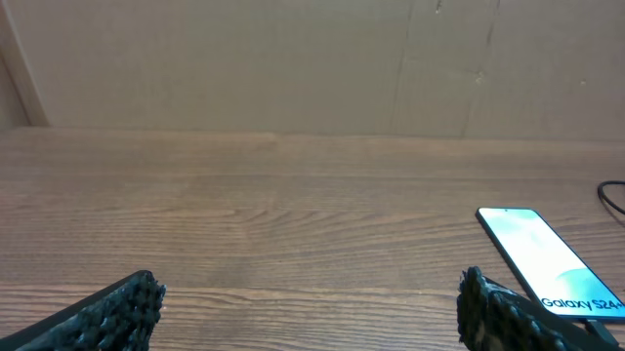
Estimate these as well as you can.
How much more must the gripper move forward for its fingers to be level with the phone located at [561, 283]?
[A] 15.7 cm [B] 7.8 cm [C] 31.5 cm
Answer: A
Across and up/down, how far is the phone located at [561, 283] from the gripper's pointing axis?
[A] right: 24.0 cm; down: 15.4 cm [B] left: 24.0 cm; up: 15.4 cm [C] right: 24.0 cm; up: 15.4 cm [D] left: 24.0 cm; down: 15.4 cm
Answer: A
